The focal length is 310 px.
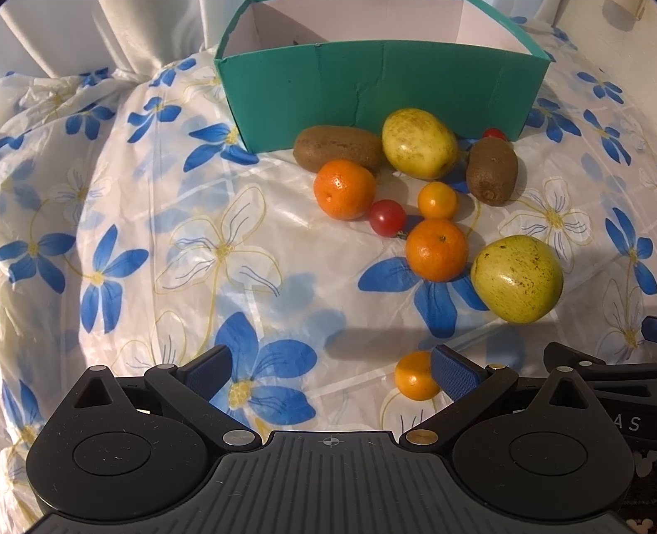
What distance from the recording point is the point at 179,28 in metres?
0.332

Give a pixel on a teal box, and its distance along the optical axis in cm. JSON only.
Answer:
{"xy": [370, 89], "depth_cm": 21.8}

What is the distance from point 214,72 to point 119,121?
0.529 ft

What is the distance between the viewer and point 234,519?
3.7 cm

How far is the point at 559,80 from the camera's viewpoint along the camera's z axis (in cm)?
32.6

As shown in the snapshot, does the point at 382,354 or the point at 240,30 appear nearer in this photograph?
the point at 382,354

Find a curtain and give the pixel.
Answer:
(100,35)

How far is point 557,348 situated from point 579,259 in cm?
13.9

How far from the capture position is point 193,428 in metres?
0.063

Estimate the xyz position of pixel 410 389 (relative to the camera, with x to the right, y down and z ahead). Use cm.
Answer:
(4.8, 7.2, 16.8)

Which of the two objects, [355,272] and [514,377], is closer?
[514,377]

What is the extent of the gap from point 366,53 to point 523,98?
6.06 inches

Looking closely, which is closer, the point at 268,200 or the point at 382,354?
the point at 382,354

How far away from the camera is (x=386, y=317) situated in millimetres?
207

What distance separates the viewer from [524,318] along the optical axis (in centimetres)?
16.6

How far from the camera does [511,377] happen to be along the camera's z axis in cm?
8.1

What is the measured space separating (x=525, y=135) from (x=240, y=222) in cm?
30.9

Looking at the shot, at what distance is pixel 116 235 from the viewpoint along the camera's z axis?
25.6 centimetres

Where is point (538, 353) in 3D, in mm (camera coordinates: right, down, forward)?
(156, 63, 186)
